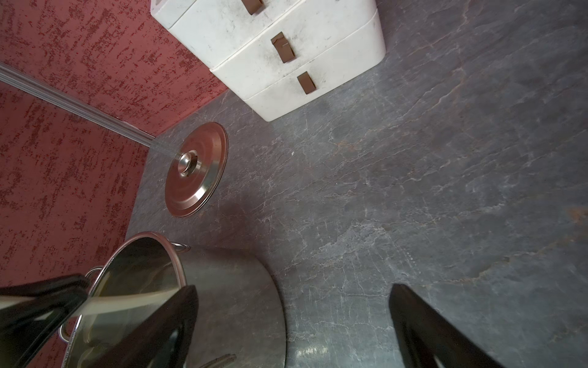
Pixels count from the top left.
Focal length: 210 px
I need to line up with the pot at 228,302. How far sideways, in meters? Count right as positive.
-0.071
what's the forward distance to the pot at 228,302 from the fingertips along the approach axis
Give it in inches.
3.4
